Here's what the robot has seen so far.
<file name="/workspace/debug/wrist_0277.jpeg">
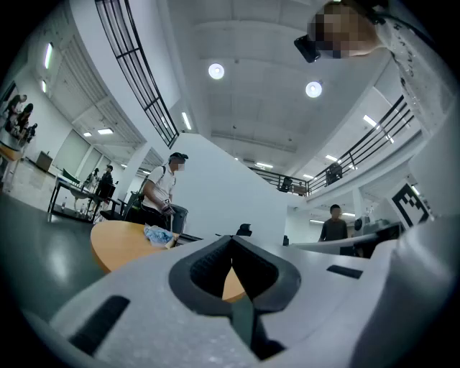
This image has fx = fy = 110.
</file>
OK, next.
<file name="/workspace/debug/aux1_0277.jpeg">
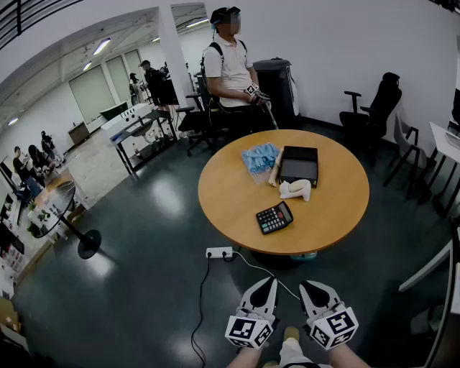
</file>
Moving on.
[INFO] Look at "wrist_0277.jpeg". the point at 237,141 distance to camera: 6.37 m
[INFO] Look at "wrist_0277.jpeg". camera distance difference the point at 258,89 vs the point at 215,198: 0.78 m
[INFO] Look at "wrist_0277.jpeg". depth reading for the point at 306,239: 4.81 m
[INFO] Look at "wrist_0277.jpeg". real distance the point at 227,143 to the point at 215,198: 4.97 m
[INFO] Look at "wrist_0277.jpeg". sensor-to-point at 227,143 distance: 6.70 m
